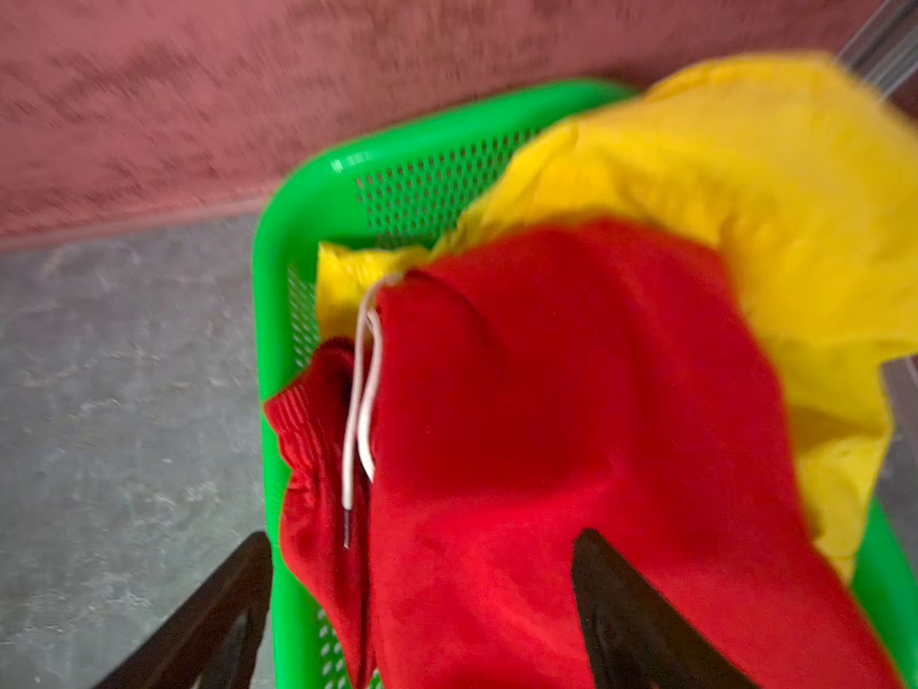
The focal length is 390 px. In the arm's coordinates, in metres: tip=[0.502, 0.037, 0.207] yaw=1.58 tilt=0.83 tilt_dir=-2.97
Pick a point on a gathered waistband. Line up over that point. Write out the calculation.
Gathered waistband: pixel (307, 435)
Where the gripper would land: (436, 532)
Gap right in the image ≈ -0.066 m
Gap up in the image ≈ 0.037 m
Image right, in the arm's axes = (cos(yaw), sin(yaw)) = (cos(1.58), sin(1.58)) = (-0.009, 1.000)
Image up, in the arm's axes = (-sin(yaw), cos(yaw)) = (-1.000, -0.009)
Move = gap right * image right + gap up * image up = -0.066 * (-0.009, 1.000) + 0.037 * (-1.000, -0.009) = (-0.036, -0.066) m
Target = tip + move = (0.502, 0.037) + (-0.036, -0.066) = (0.466, -0.029) m
Length of the move = sqrt((-0.036)^2 + (-0.066)^2) = 0.075 m
Lined up already (within 0.02 m)? 0.075 >= 0.02, so no
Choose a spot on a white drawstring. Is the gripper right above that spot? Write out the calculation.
White drawstring: pixel (365, 405)
Where the gripper would land: (436, 532)
Gap right in the image ≈ -0.038 m
Gap up in the image ≈ 0.049 m
Image right, in the arm's axes = (cos(yaw), sin(yaw)) = (cos(1.58), sin(1.58)) = (-0.009, 1.000)
Image up, in the arm's axes = (-sin(yaw), cos(yaw)) = (-1.000, -0.009)
Move = gap right * image right + gap up * image up = -0.038 * (-0.009, 1.000) + 0.049 * (-1.000, -0.009) = (-0.049, -0.038) m
Target = tip + move = (0.502, 0.037) + (-0.049, -0.038) = (0.453, -0.001) m
Length of the move = sqrt((-0.049)^2 + (-0.038)^2) = 0.062 m
Lined up (within 0.02 m)? 0.062 >= 0.02, so no
